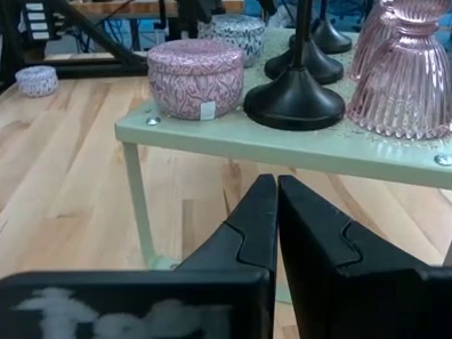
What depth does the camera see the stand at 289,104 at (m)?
It's roughly 0.229 meters from the lens.
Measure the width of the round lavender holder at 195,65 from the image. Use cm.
5.8 centimeters, roughly.
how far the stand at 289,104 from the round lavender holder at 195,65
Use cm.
Roughly 6.1 centimeters in a straight line.
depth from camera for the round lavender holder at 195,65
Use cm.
Its depth is about 21.8 centimeters.
